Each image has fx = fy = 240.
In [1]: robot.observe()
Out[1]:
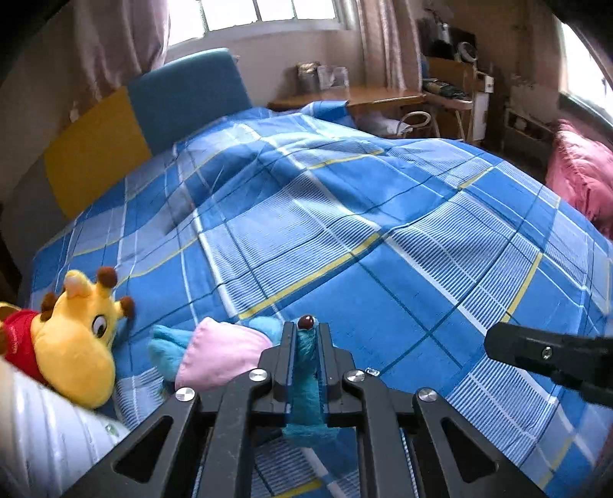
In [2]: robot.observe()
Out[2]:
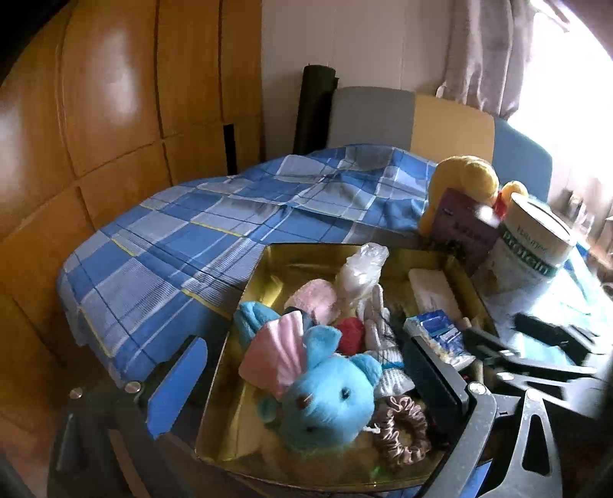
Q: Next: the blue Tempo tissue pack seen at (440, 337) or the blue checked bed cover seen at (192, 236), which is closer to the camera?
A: the blue Tempo tissue pack
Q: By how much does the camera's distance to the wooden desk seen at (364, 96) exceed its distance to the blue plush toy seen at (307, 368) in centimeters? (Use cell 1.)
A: 58.8 centimetres
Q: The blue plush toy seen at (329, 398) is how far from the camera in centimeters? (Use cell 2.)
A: 12.7 centimetres
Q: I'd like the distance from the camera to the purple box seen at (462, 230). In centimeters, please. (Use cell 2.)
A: 27.9 centimetres
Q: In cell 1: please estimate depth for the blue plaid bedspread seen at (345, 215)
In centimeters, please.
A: 26.4 centimetres
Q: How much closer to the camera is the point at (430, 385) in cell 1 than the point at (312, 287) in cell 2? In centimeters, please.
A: 11.5 centimetres
